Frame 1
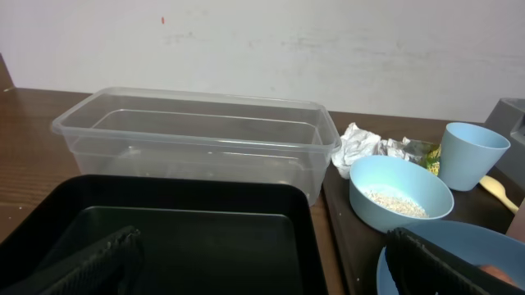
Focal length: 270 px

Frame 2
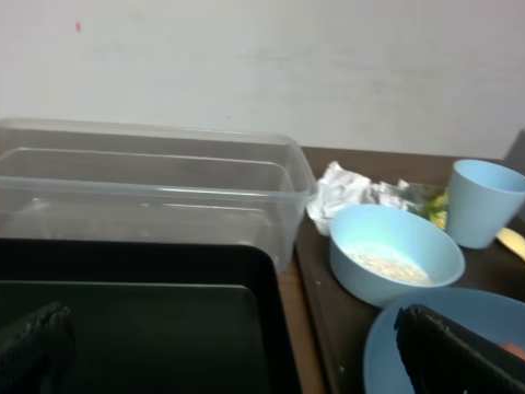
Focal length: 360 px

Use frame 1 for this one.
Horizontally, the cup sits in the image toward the right.
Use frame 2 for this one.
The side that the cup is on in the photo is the right.
